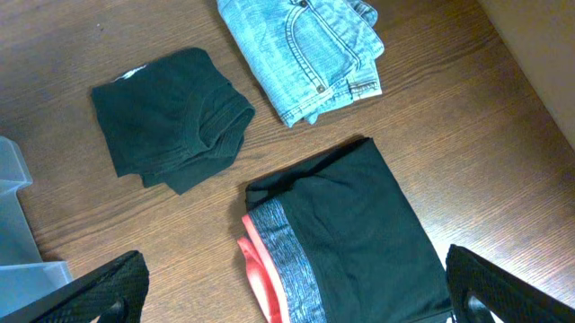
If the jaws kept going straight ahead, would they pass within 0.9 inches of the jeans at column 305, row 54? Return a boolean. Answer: false
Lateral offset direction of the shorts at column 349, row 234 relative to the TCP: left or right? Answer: Going by the photo, right.
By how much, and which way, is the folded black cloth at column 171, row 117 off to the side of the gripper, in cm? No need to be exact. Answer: Around 13 centimeters left.
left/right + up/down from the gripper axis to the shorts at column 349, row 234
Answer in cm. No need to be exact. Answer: Go 7 centimeters right and 14 centimeters down.
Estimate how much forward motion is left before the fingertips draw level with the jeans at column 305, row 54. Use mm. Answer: It's 297 millimeters.
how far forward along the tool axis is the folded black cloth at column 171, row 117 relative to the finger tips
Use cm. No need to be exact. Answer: 25 centimeters along the approach axis.
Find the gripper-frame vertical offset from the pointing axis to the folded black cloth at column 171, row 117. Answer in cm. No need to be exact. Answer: Move 2 centimeters down.
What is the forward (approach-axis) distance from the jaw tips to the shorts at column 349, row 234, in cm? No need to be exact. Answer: 20 centimeters ahead.
